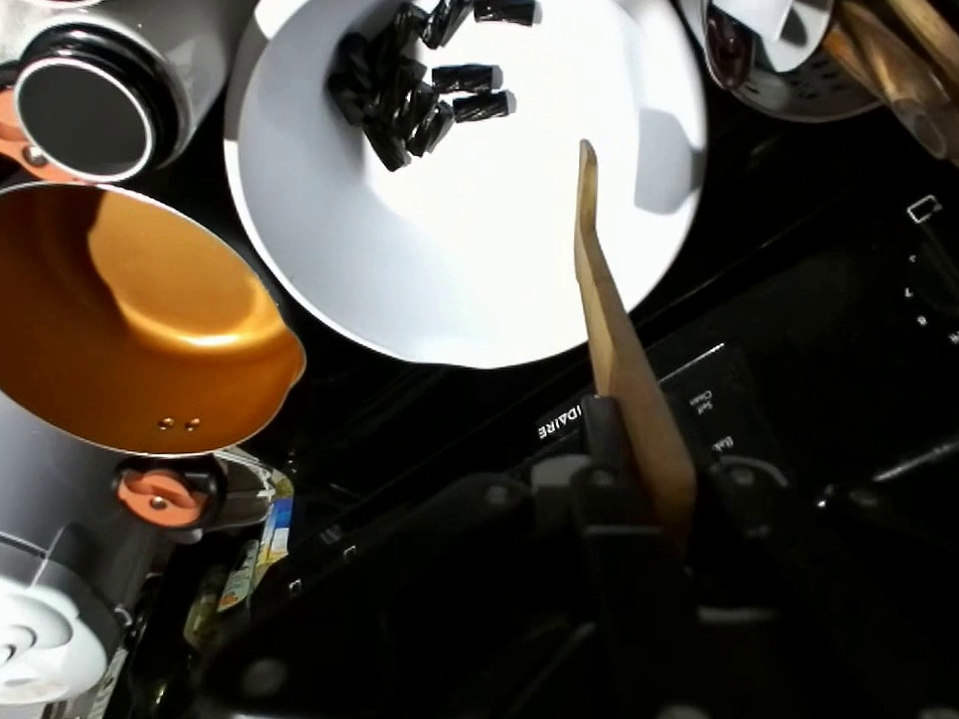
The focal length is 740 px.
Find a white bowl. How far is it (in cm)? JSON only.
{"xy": [421, 253], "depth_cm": 56.1}
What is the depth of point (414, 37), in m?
0.48
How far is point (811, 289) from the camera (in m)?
0.42
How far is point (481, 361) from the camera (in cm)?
51.8
